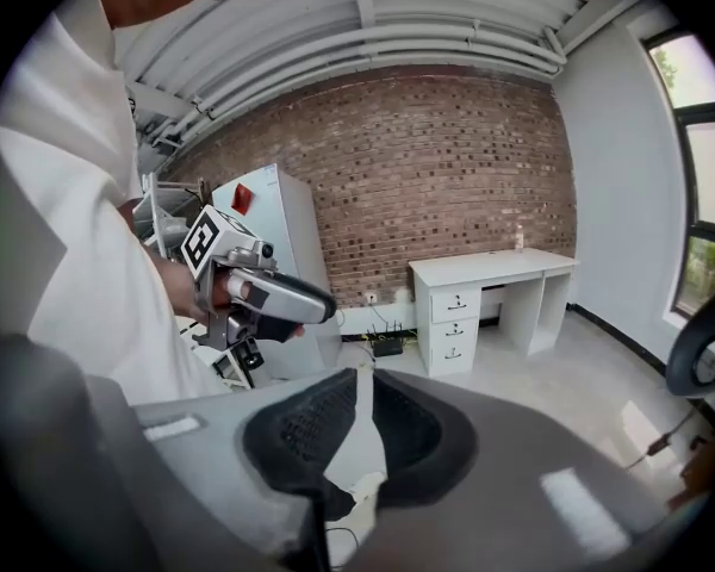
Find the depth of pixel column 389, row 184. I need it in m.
1.33

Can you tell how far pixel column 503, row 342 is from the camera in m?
1.31

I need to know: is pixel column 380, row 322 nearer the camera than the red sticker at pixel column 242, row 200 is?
no

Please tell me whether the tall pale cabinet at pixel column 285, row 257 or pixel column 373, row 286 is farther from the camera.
pixel column 373, row 286

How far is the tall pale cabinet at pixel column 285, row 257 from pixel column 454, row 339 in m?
1.18

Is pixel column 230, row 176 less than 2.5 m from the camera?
yes

